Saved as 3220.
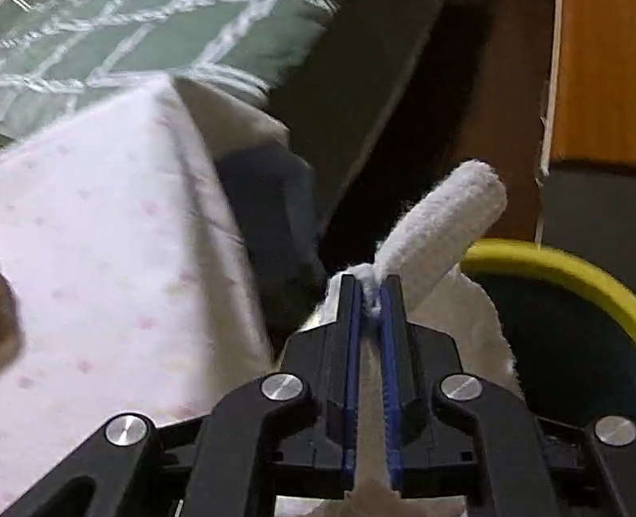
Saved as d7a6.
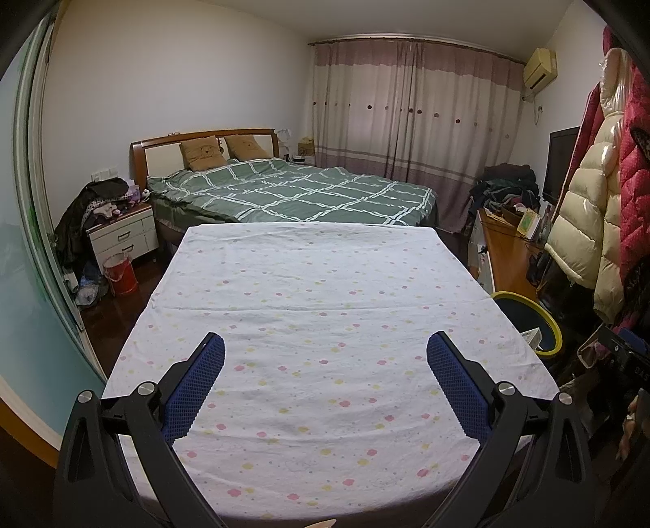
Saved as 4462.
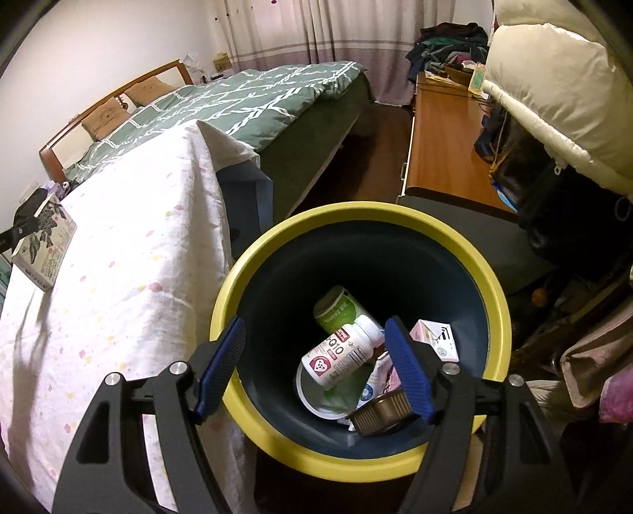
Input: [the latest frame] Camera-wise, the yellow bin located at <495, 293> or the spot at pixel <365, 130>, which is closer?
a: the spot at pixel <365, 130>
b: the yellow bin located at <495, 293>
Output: b
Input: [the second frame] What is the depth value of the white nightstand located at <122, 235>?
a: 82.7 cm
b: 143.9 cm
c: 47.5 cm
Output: b
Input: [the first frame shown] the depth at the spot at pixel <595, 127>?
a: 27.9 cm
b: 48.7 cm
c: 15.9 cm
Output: b
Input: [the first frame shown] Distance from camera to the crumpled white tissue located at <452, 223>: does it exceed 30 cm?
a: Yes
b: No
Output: b
